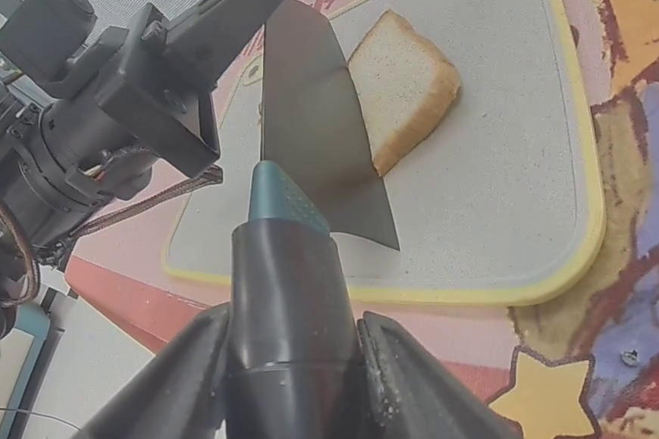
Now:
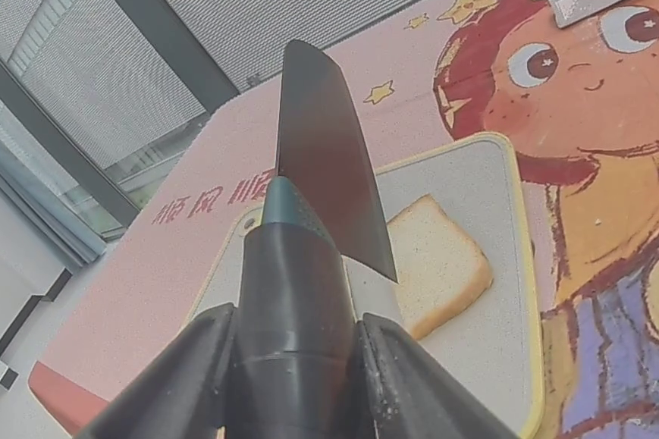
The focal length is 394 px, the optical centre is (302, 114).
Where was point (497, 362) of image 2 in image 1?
[538, 170]
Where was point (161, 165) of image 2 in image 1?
hidden
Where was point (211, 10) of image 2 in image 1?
out of view
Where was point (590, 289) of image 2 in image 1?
[656, 72]
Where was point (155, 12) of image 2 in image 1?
out of view
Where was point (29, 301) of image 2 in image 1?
hidden
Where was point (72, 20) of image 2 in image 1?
out of view
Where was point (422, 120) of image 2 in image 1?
out of view
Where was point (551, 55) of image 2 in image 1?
out of view
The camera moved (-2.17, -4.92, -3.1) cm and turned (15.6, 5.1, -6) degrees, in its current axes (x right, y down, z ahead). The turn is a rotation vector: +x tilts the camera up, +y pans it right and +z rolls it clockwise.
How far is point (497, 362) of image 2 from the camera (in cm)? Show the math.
Same point in image 1: (538, 170)
Lens distortion: too large to triangulate
Estimated depth: about 13.7 cm
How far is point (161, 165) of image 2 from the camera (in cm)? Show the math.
Same point in image 1: hidden, so can't triangulate
Estimated depth: about 228.7 cm
